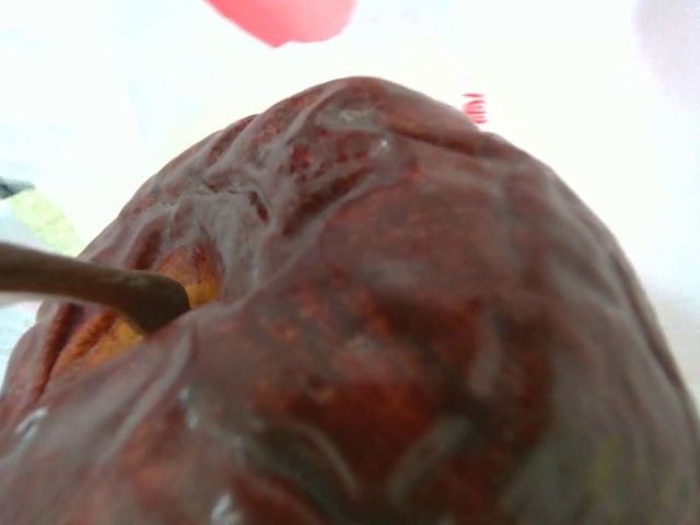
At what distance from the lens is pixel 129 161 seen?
0.504 metres

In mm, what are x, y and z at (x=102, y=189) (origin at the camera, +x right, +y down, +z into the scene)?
(-272, -78, 475)

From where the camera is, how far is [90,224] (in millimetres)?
440

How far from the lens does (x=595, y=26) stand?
55.7cm

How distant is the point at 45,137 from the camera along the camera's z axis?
538 millimetres

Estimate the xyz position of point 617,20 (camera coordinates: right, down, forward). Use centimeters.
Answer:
(33.5, -29.8, 53.1)

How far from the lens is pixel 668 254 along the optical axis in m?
0.333

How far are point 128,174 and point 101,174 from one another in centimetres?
3.5

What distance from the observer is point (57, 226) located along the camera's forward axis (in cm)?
44.5

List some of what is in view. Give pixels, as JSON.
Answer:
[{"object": "dark red fruit", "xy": [361, 328]}]

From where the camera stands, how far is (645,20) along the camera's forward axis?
50.3cm

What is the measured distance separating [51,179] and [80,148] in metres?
0.088

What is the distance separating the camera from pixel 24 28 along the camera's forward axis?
1.526 ft
